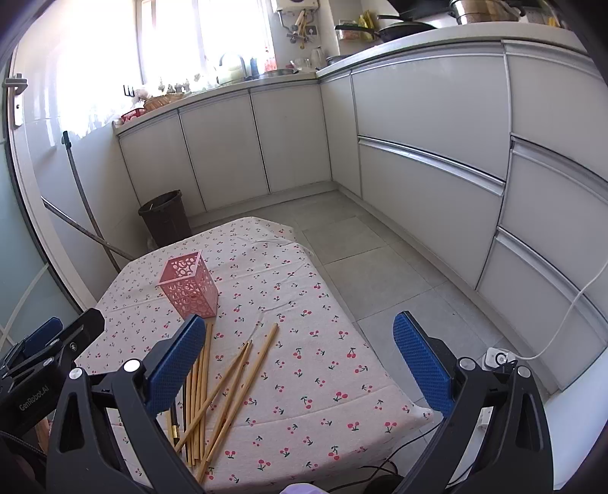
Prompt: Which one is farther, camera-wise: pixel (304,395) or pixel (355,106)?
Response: pixel (355,106)

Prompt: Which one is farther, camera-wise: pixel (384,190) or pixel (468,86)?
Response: pixel (384,190)

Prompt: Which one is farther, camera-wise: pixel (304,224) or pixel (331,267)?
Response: pixel (304,224)

